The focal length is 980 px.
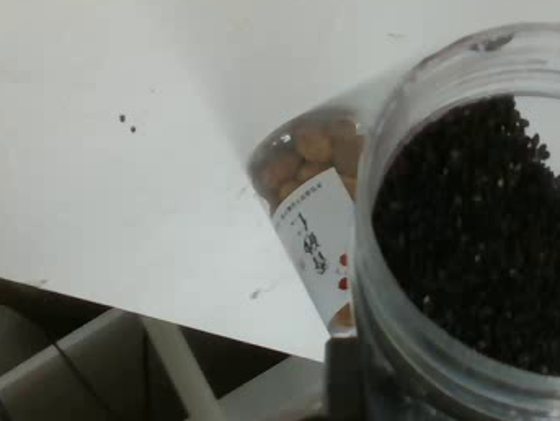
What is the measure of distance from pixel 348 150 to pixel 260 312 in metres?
0.234

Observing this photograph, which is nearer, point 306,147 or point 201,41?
point 201,41

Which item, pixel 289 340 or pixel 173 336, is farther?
pixel 173 336

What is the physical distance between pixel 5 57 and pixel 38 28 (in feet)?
0.051

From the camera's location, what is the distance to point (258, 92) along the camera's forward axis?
16.69 inches

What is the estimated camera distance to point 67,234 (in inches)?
17.83

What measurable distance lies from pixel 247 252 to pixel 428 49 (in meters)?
0.167

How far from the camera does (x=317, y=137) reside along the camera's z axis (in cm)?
45.5

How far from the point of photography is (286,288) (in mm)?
646

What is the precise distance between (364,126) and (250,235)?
0.315 feet

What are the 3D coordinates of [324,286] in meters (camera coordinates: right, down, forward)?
(0.020, 0.034, 0.439)

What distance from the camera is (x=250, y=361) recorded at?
1.473 meters

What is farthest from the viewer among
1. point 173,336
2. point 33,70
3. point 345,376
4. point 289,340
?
point 173,336

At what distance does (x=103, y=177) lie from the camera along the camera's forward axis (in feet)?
1.398

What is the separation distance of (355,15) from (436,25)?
53 millimetres

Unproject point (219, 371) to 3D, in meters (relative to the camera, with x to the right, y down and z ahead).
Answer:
(-0.090, 0.240, 1.473)

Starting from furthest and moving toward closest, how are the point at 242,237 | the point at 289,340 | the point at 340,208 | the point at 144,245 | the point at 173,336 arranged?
the point at 173,336, the point at 289,340, the point at 242,237, the point at 144,245, the point at 340,208

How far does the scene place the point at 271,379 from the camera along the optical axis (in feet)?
4.189

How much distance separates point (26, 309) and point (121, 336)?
0.301m

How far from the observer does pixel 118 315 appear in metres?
1.350

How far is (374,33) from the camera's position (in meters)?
0.427

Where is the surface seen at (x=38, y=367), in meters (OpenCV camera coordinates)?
(-0.327, 0.215, 1.368)

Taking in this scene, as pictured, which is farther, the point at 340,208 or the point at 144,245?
the point at 144,245
